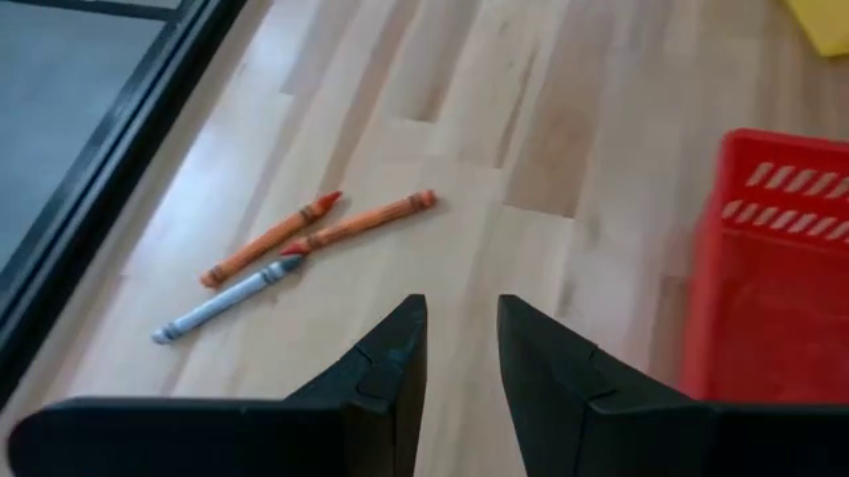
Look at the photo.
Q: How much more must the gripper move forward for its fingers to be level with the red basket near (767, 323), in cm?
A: ~6.9 cm.
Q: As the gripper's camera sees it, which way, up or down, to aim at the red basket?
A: Down.
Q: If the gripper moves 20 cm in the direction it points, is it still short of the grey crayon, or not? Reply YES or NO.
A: NO.
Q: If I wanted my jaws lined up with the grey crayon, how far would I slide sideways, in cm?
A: Left by 11.0 cm.
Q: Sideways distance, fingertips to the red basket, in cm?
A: Right by 14.0 cm.
